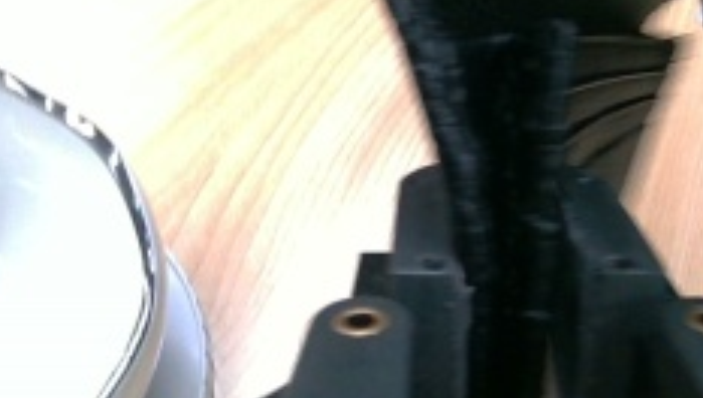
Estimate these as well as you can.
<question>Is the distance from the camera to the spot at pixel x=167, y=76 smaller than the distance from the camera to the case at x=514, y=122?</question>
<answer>no</answer>
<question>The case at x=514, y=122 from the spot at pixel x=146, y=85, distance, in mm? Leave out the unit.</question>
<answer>273</answer>
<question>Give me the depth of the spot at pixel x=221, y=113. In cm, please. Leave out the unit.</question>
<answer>32.2</answer>
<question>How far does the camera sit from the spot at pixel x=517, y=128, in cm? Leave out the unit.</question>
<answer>8.8</answer>
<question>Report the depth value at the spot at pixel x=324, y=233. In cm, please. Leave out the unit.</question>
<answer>28.4</answer>
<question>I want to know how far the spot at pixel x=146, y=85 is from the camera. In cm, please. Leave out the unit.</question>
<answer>32.9</answer>
